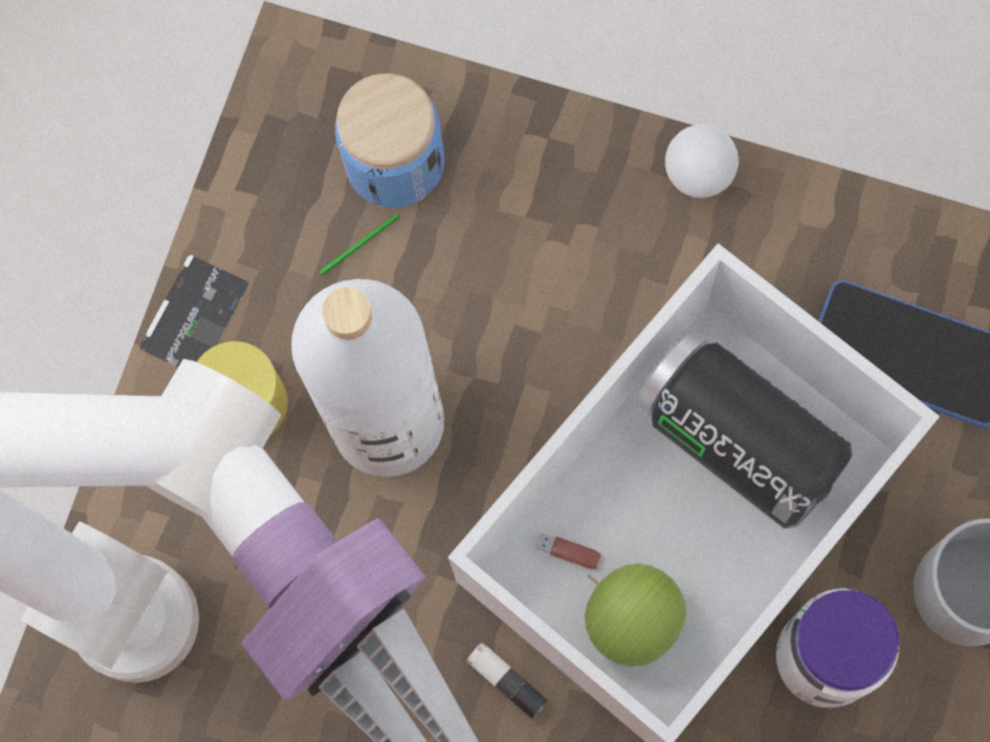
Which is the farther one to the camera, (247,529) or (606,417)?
(606,417)

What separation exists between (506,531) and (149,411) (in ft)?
1.23

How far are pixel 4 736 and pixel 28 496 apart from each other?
0.84 meters

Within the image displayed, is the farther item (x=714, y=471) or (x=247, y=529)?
(x=714, y=471)

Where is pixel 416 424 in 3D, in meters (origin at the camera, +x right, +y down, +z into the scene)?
(-0.056, 0.038, 1.384)

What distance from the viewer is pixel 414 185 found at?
1.51 metres

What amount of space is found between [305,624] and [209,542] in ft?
1.16

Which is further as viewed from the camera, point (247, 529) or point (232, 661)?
point (232, 661)

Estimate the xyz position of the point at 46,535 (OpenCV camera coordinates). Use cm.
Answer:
(-28.1, 10.3, 122.2)

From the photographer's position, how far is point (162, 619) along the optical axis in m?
1.44

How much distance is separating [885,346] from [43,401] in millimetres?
684

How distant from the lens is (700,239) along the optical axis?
1.54 metres

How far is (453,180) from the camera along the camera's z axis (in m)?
1.56

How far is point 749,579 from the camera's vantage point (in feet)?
4.83

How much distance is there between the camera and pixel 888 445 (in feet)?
4.89

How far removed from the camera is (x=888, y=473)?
1370 mm

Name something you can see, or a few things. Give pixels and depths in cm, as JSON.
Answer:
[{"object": "battery", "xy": [507, 680], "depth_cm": 144.3}]

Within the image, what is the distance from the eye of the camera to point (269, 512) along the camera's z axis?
1.17 meters
